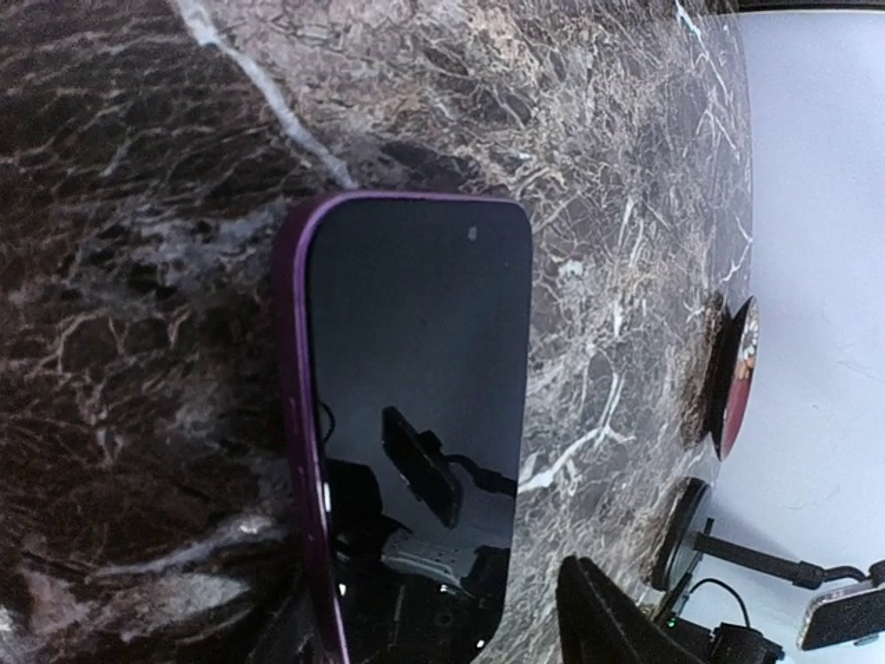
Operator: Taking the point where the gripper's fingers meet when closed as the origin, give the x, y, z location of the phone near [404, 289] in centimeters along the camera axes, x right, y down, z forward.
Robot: (-0.7, -6.2, -0.9)
